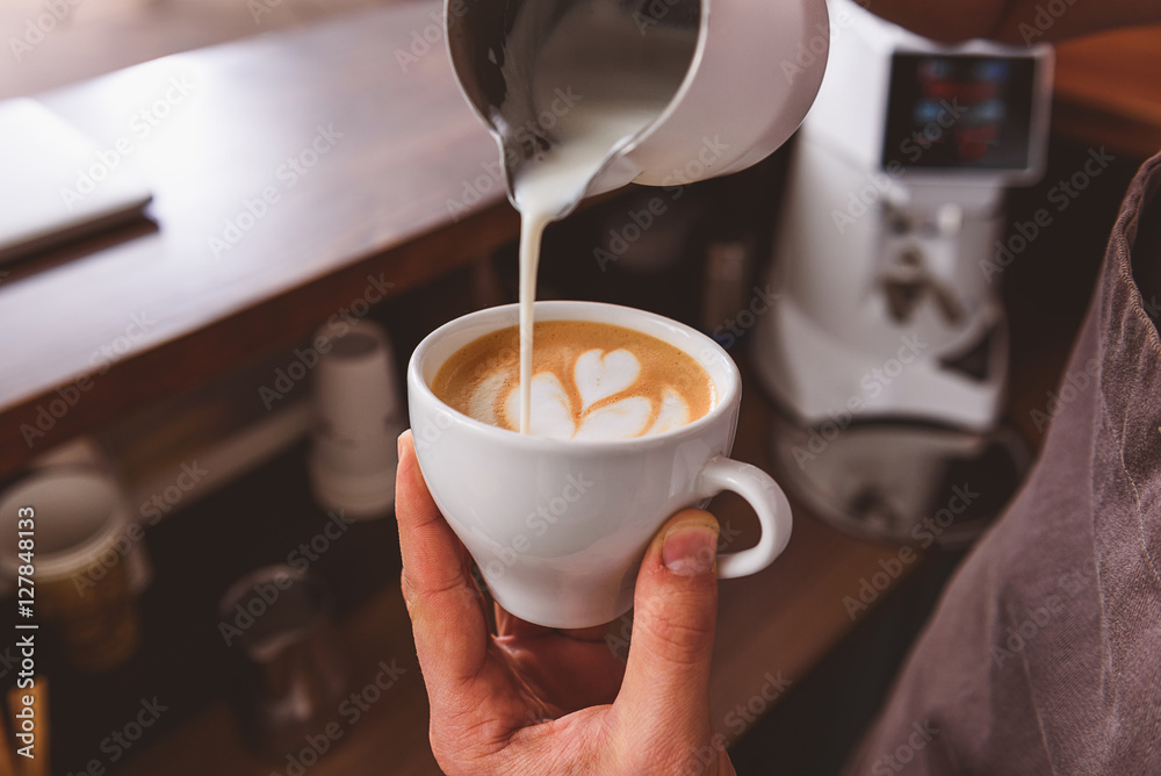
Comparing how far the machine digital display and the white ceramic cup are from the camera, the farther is the machine digital display.
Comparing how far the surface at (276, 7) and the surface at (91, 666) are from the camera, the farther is the surface at (276, 7).
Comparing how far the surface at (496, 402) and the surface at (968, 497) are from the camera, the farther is the surface at (968, 497).
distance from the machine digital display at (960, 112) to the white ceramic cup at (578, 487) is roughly forty-six centimetres
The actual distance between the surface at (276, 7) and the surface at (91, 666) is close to fifty-one centimetres.
